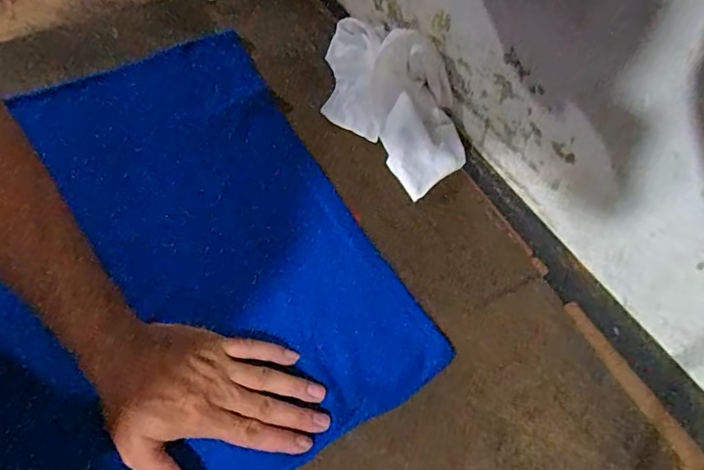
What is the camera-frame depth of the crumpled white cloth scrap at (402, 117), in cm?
62.5
